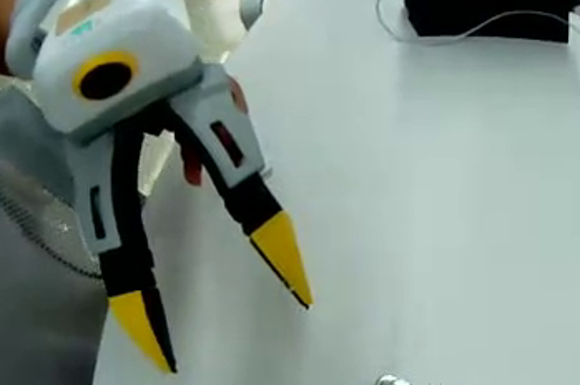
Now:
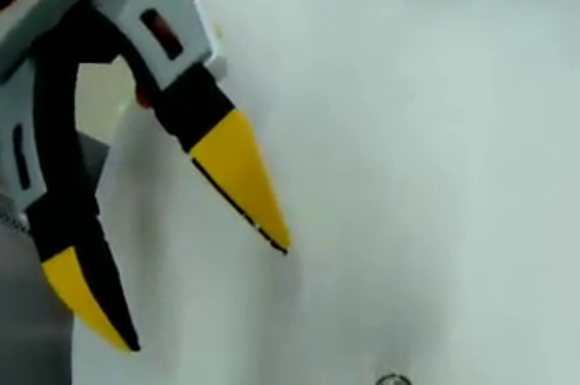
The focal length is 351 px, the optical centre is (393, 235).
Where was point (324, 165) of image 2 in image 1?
[327, 240]
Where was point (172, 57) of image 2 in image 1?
[235, 162]
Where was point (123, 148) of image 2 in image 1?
[160, 201]
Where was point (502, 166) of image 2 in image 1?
[458, 250]
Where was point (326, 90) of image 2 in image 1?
[331, 181]
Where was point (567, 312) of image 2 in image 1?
[501, 359]
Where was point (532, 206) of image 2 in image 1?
[478, 281]
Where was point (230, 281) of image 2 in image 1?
[248, 319]
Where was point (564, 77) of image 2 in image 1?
[515, 179]
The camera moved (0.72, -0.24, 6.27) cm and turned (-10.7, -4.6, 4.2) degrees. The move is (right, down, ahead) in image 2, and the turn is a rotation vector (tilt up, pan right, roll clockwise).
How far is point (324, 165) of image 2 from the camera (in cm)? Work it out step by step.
Same point in image 1: (327, 240)
Lens distortion: small
With the camera's turn undone = (327, 240) rotated by (10.7, 4.6, -4.2) degrees = (353, 178)
Disparity in x = 353 - 324 = 29 px
Pixels from centre = 353 - 393 = -40 px
Depth = (focal length * move right - pixels from centre * move ahead) / disparity = (351 * 0.72 - (-40) * 6.27) / 29 = (252.72 - (-250.8)) / 29 = 503.52 / 29 = 17.4 cm
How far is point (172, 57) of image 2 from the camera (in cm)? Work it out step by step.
Same point in image 1: (235, 162)
Lens distortion: too large to triangulate
Depth by eye: about 8.7 cm
